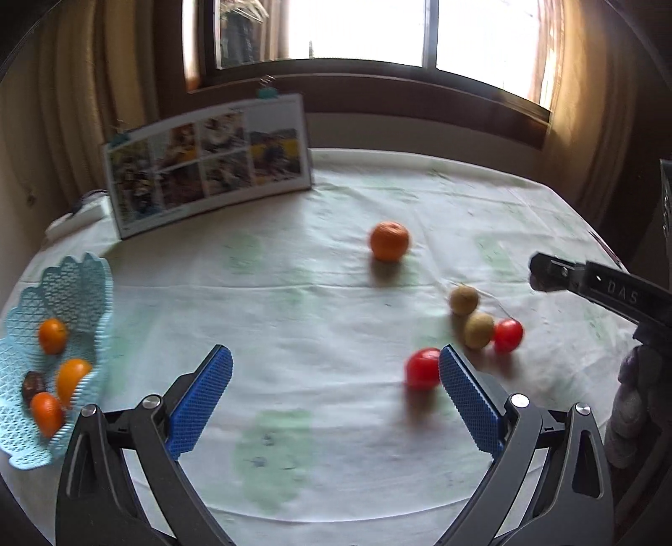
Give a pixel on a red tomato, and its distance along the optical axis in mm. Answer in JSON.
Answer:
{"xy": [422, 368], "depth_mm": 141}

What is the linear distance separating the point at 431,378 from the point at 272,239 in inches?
7.99

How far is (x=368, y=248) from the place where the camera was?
10.09 inches

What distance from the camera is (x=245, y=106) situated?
10.65 inches

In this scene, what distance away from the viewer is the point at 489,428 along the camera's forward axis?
0.059 m

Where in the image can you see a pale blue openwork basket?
(80, 289)

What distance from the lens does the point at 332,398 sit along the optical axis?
0.484 feet

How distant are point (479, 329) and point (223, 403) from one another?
0.599 feet

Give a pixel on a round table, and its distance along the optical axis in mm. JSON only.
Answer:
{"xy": [318, 294], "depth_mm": 211}

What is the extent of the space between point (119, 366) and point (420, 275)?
27.7 cm

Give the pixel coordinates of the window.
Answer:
(357,33)

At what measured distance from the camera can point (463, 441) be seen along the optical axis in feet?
0.402

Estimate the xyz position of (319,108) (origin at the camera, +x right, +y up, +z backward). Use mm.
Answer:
(-37, 452, -597)

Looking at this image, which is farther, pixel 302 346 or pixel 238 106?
pixel 238 106

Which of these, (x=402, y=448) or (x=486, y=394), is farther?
(x=402, y=448)

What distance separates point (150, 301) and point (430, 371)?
240 mm

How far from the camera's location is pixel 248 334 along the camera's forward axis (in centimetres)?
18.1

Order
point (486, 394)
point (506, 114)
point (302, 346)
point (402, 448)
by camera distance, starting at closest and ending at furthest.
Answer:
point (486, 394) < point (402, 448) < point (302, 346) < point (506, 114)

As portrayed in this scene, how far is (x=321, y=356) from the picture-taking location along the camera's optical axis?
17.0 cm

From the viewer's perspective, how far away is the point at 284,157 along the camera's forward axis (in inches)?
12.59

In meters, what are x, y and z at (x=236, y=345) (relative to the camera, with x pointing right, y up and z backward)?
(-0.070, -0.050, -0.173)

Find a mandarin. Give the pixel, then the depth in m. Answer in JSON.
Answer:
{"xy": [389, 240], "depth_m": 0.226}
